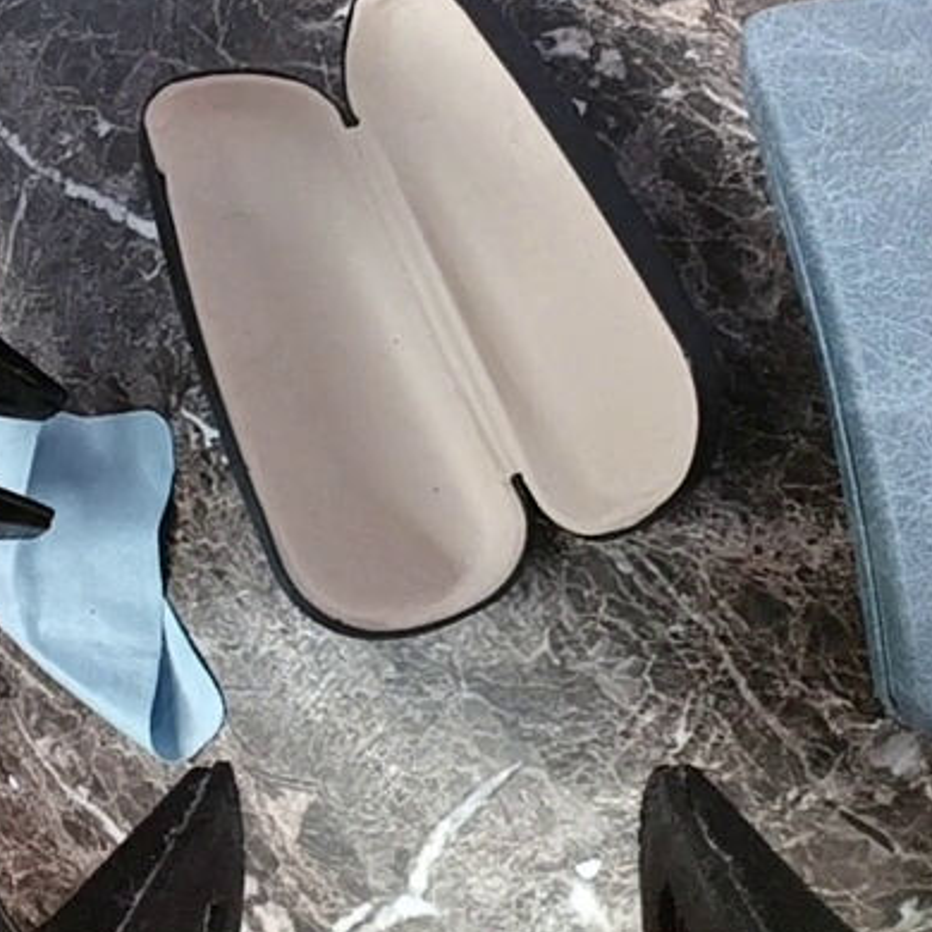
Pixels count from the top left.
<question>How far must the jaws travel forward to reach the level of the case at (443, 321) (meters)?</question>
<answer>0.123 m</answer>
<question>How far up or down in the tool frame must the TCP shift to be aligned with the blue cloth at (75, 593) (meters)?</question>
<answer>Down: 0.063 m</answer>
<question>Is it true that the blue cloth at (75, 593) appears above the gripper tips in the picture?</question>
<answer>Yes</answer>
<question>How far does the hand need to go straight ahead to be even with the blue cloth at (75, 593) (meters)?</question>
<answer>0.113 m</answer>
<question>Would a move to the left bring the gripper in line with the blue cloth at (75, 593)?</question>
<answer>Yes</answer>
